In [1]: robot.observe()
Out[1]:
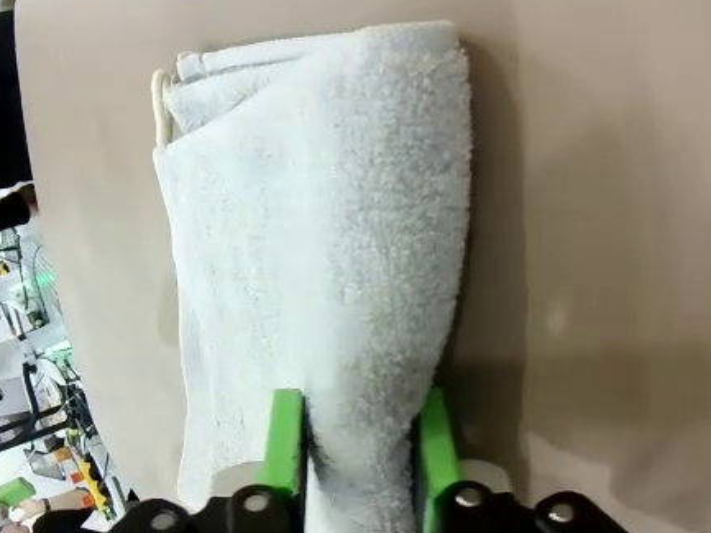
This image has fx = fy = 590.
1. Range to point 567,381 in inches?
Approx. 5.2 inches.
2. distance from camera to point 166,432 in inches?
Approx. 16.9 inches.
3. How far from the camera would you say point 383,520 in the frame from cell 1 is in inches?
Approx. 5.7 inches.
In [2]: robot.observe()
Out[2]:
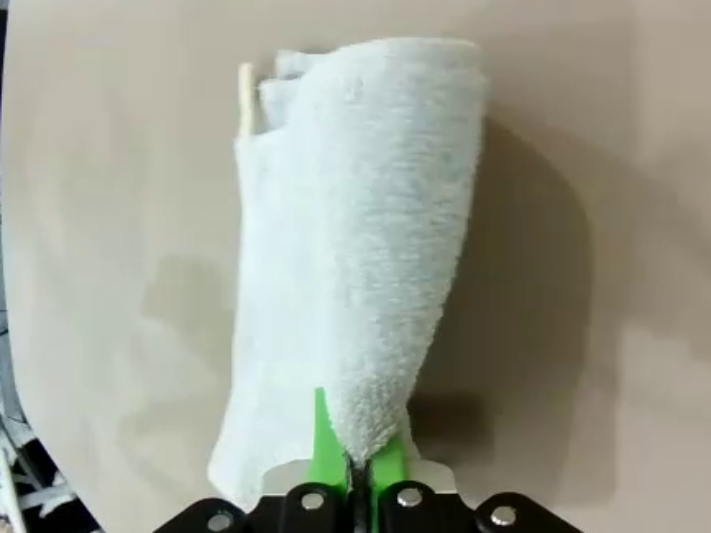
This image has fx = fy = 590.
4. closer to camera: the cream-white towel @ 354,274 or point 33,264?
The cream-white towel @ 354,274.
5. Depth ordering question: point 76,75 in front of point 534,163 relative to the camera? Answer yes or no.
No.
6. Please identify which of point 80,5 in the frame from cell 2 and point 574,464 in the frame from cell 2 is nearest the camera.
Point 574,464 in the frame from cell 2.
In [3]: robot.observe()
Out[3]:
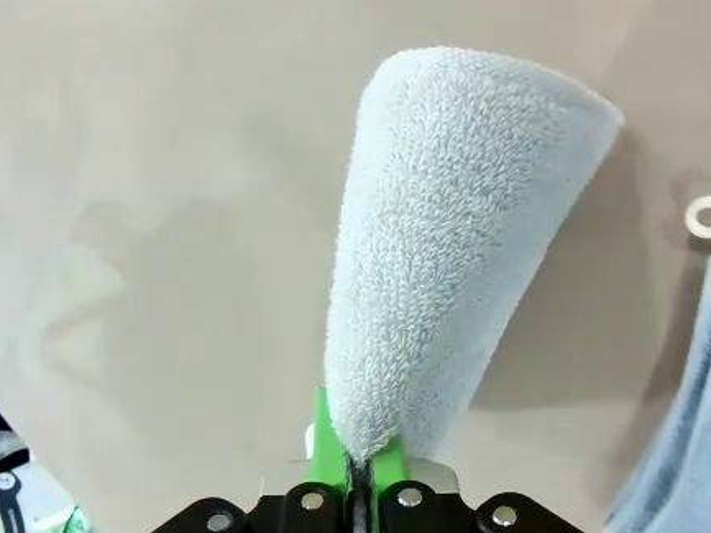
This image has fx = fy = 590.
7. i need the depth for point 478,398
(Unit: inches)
Approx. 11.9 inches.
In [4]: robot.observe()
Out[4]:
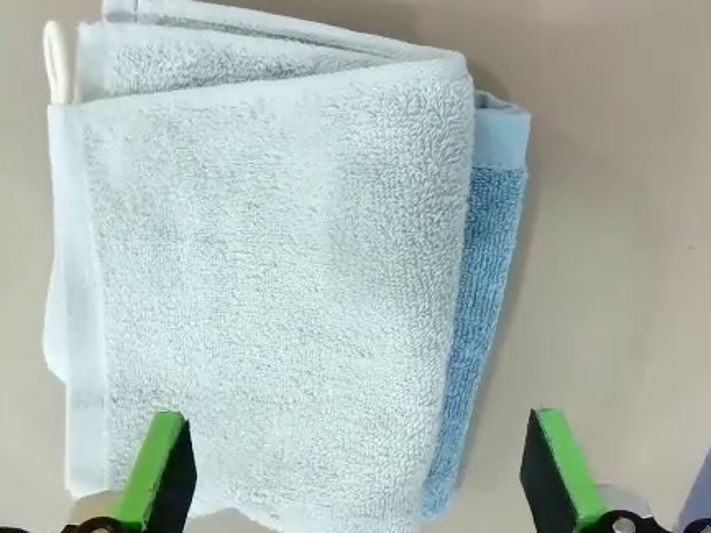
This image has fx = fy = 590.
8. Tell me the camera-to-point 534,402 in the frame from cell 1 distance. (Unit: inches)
Approx. 5.6 inches.
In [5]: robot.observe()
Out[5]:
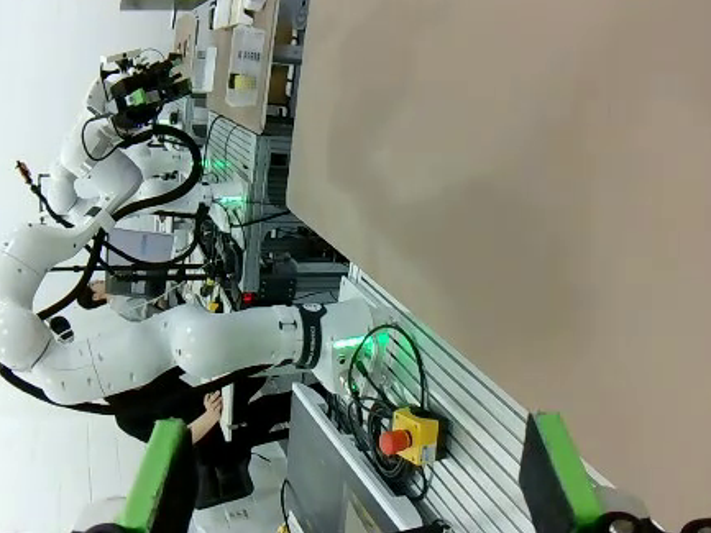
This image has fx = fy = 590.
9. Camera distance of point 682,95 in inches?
Approx. 15.6 inches.
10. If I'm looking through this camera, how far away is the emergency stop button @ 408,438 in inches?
Approx. 35.9 inches.
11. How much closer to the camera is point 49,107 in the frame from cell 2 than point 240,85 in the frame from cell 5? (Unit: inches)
62.8 inches.
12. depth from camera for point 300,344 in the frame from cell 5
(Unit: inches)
Approx. 43.3 inches.
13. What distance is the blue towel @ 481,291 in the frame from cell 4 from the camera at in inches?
Approx. 8.0 inches.
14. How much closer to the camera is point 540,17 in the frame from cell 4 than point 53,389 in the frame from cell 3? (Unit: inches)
15.0 inches.
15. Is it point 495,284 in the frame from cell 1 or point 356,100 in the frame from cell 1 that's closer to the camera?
Point 356,100 in the frame from cell 1.
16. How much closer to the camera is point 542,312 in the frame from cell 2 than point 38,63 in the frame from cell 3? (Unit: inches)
14.7 inches.
